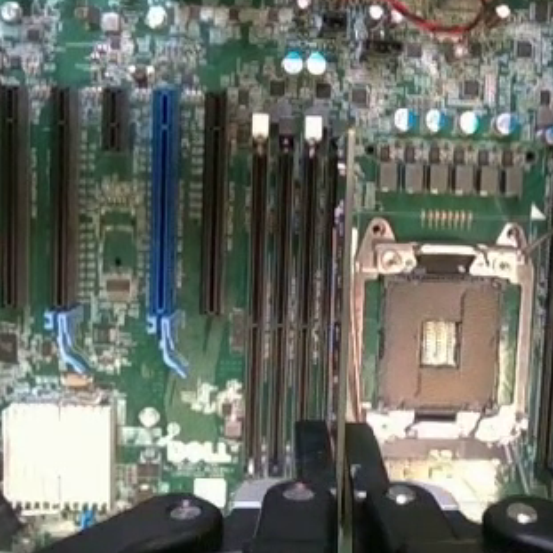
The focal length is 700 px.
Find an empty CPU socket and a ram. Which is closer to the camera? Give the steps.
Empty CPU socket: at (443, 333), depth ~ 29.3 cm
Ram: at (345, 459), depth ~ 13.7 cm
Comparison: 13.7 < 29.3
Closer to the camera: ram
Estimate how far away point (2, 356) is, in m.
0.293
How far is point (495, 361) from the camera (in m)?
0.295
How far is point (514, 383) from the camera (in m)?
0.295
